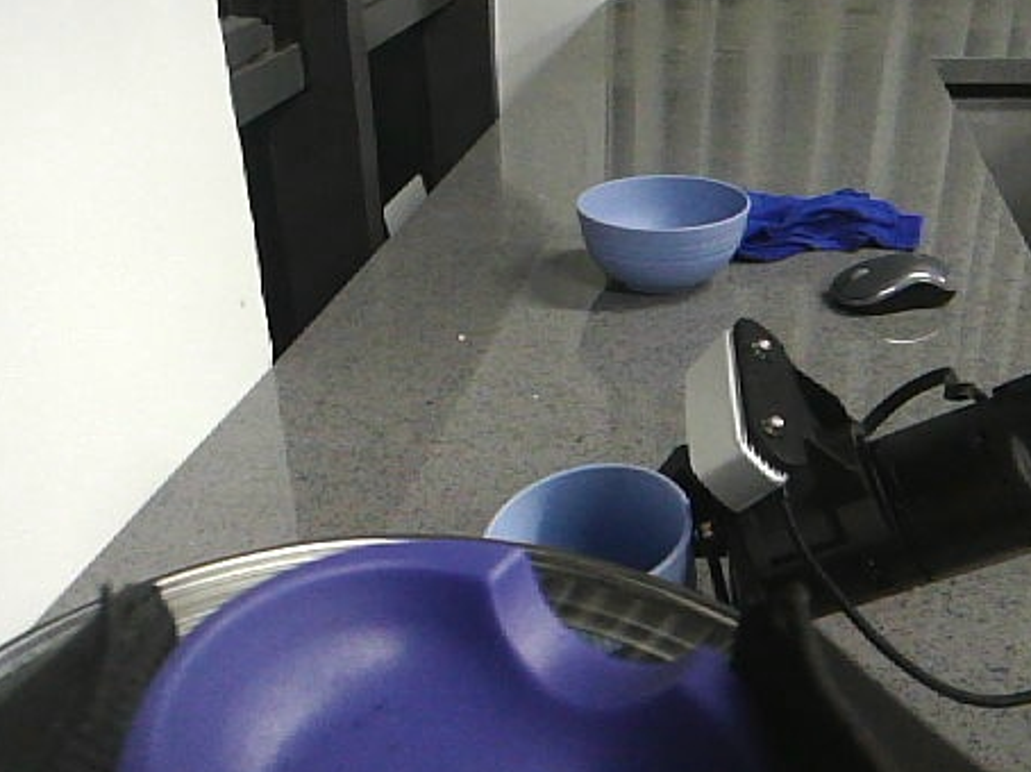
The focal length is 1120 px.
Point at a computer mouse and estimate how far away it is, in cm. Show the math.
Position in the image: (889, 278)
Edges: (884, 254), (892, 312)
Apparent size = √((892 - 884)² + (312 - 254)²) = 59 px
True size ≈ 4.8 cm
Distance from the camera = focal length · true size / apparent size = 1120 · 4.8 / 59 = 91.1 cm
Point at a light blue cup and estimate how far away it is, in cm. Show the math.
Position in the image: (584, 523)
Edges: (520, 490), (692, 533)
Apparent size = √((692 - 520)² + (533 - 490)²) = 177 px
True size ≈ 7.3 cm
Distance from the camera = focal length · true size / apparent size = 1120 · 7.3 / 177 = 46.2 cm
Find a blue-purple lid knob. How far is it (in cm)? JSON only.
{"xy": [416, 743], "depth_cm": 9.2}
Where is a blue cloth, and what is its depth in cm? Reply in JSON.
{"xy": [834, 221], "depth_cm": 101.0}
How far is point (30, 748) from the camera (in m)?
0.08
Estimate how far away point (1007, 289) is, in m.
0.91
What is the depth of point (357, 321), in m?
0.91
